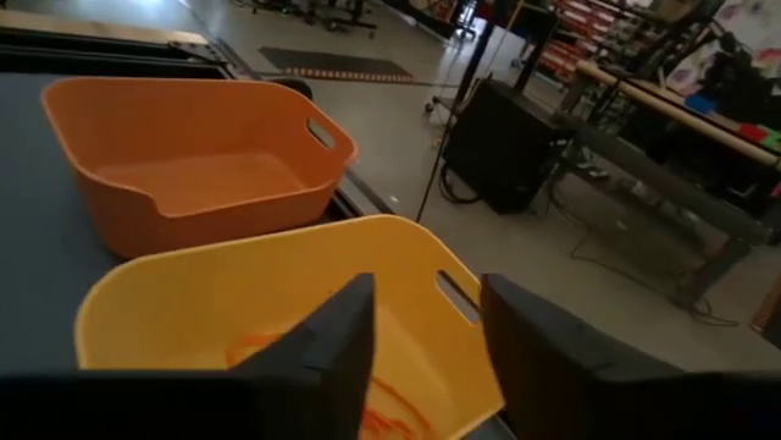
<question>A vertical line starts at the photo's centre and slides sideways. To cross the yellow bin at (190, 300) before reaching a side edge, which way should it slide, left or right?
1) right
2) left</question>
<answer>2)</answer>
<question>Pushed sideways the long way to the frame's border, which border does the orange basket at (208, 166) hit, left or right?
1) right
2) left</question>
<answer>1)</answer>
